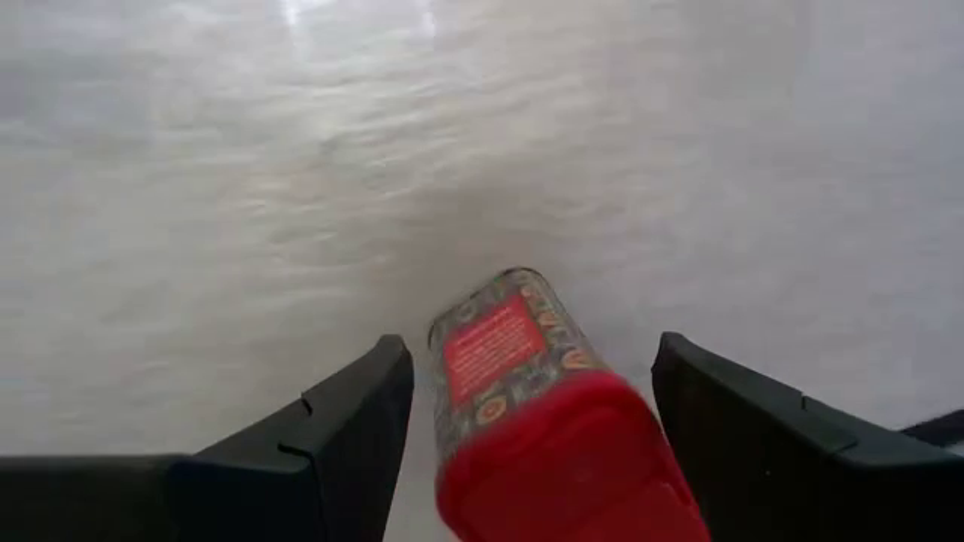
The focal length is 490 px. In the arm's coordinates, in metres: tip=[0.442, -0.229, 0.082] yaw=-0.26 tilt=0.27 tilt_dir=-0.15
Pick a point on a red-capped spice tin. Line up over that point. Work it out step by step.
Red-capped spice tin: pixel (497, 344)
Spot straight below the gripper: (531, 360)
Error right in the picture ≈ 0.000 m
Error up in the picture ≈ -0.007 m (measured in the arm's xy plane; from this camera angle, the point appears above the landing spot)
Picture right, in the arm's axes = (cos(yaw), sin(yaw)) = (cos(-0.26), sin(-0.26)) = (0.966, -0.257)
Picture up, in the arm's axes = (-sin(yaw), cos(yaw)) = (0.257, 0.966)
Move = error right · picture right + error up · picture up = 0.000 · (0.966, -0.257) + (-0.007) · (0.257, 0.966) = (-0.002, -0.007) m
Target = tip + move = (0.442, -0.229) + (-0.002, -0.007) = (0.440, -0.236) m
Length of the move = √((-0.002)² + (-0.007)²) = 0.007 m
Lined up before moving (within 0.02 m)? 0.007 < 0.02, so yes
